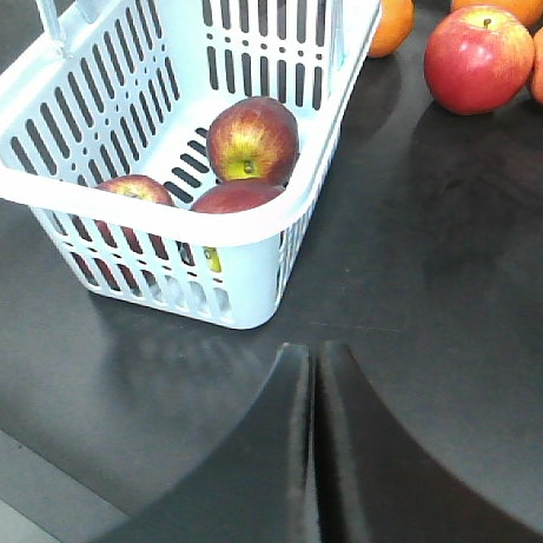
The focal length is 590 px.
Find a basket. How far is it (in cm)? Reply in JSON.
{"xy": [5, 179], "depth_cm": 30.0}
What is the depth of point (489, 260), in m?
0.464
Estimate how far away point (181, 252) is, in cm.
33.0
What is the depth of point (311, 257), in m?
0.451
